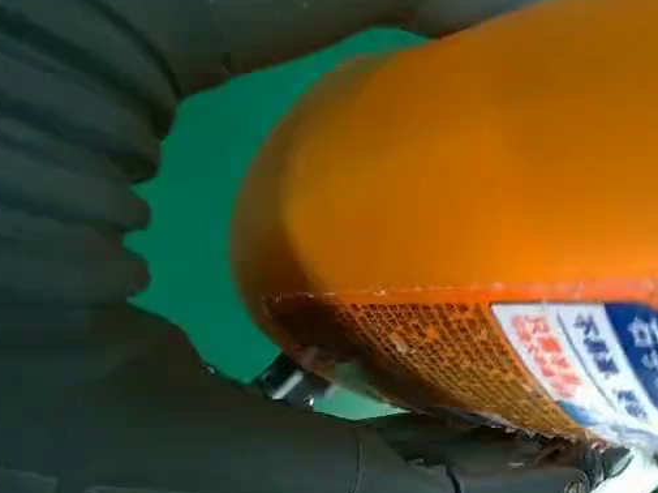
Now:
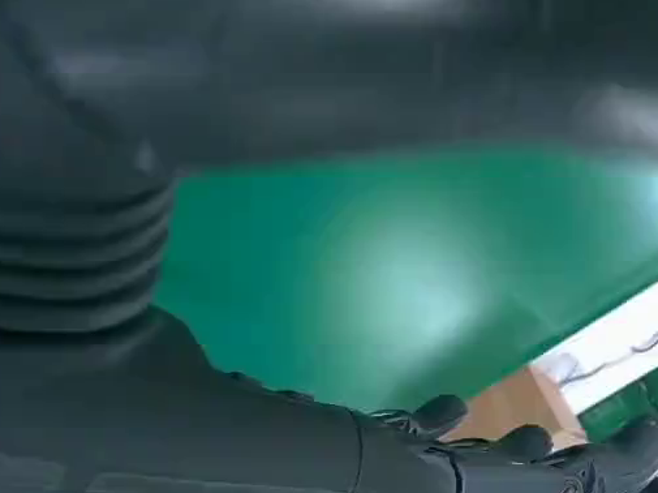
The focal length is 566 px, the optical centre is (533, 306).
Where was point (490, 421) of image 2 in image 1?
out of view
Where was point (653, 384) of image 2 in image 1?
out of view
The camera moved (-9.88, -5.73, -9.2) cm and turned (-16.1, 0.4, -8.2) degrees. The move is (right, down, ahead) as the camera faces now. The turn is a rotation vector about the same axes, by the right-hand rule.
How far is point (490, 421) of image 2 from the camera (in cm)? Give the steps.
Same point in image 1: out of view, so can't triangulate
Depth by eye ~ 82.1 cm
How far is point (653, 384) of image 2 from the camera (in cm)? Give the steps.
Same point in image 1: out of view, so can't triangulate
Depth by eye ~ 242.1 cm
